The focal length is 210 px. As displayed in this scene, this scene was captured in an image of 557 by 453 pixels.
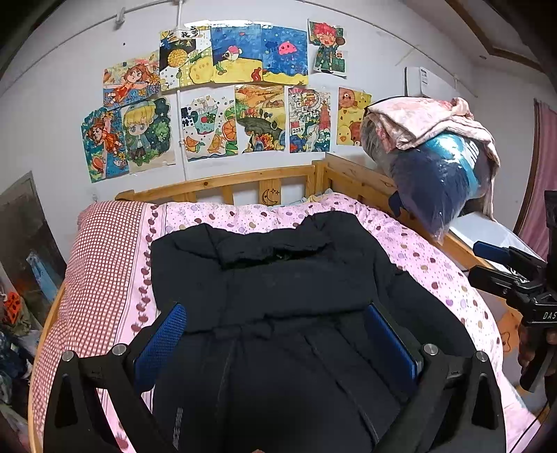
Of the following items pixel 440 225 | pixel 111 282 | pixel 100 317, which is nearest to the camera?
pixel 100 317

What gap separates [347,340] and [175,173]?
3.290ft

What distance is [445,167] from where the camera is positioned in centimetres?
40.7

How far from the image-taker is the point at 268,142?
99.0cm

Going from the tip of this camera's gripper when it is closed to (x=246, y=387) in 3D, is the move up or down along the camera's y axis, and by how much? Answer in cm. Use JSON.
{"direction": "down", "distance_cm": 11.8}

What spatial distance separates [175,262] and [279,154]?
33.56 inches

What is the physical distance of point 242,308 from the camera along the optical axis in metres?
0.276

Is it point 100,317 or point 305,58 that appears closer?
point 100,317

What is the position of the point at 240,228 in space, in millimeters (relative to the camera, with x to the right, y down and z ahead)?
(-93, -37, 566)

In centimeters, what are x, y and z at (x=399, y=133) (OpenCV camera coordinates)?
(35.4, -31.2, 48.2)

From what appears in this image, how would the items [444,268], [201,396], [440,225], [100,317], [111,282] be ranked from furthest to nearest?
[440,225]
[444,268]
[111,282]
[100,317]
[201,396]

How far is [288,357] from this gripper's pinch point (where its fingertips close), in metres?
0.143

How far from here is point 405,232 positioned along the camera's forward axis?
509mm

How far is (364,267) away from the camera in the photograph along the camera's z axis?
409mm

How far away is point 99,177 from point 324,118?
121.8 centimetres

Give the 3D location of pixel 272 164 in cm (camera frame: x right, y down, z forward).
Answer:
(-1.9, -40.1, 106.0)

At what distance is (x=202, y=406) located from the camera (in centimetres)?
16.3

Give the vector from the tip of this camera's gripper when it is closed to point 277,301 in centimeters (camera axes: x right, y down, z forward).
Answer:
(0.2, 4.6, 15.4)

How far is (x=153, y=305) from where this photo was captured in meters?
0.327

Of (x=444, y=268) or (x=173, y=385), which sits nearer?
(x=173, y=385)

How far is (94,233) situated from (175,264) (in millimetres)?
257

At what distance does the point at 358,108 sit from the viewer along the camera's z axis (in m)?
1.007

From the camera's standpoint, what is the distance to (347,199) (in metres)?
0.704

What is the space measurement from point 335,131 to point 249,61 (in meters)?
0.600

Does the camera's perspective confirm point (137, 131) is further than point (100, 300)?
Yes

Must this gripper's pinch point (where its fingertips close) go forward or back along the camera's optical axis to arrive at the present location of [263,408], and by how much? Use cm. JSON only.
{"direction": "forward", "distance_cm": 3.2}

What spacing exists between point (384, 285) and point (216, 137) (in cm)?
92.3
